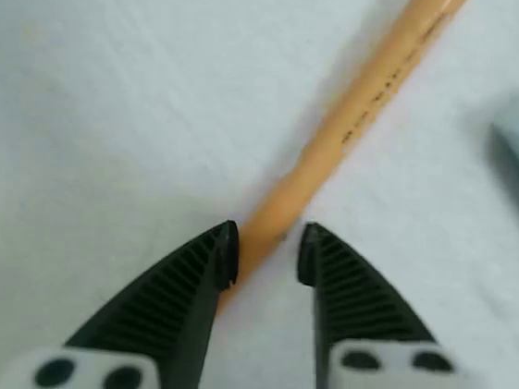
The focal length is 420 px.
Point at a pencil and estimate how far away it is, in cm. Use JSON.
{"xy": [368, 112], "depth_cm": 13.0}
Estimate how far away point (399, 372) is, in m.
0.074
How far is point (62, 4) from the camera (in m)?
0.134
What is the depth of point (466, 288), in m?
0.146
